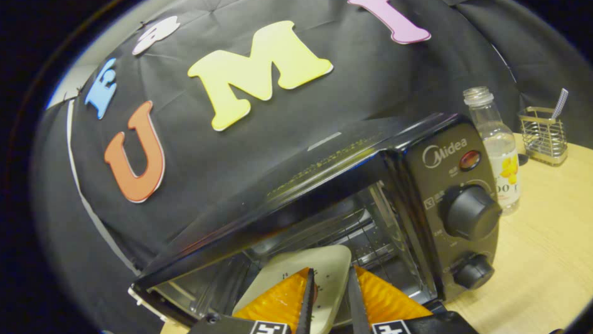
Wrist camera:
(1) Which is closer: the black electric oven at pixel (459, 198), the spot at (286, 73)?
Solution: black electric oven at pixel (459, 198)
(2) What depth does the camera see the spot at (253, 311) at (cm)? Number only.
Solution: 7.6
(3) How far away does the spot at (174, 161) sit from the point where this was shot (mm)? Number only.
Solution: 514
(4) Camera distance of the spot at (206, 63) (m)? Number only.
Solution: 0.488
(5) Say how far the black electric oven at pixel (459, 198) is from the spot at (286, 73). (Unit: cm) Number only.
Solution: 51.1
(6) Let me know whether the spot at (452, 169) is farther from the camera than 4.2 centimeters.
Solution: yes
